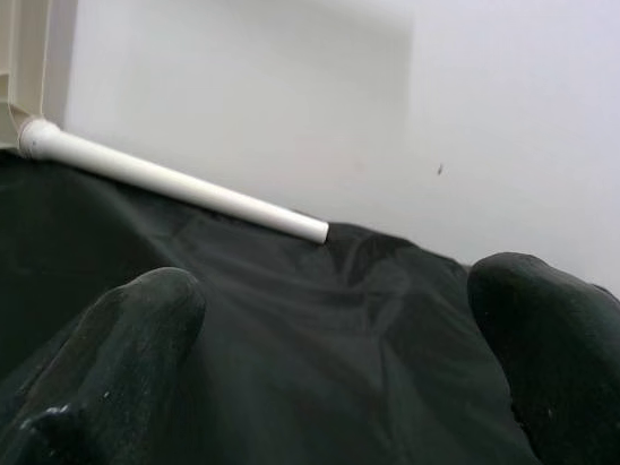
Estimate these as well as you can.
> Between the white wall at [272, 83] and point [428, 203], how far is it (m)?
0.231
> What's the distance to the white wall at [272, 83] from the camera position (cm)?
52.3
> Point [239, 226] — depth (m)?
0.487
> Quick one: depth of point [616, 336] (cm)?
6.6
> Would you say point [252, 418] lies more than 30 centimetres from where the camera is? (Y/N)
N
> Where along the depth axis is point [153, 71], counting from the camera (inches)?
20.9
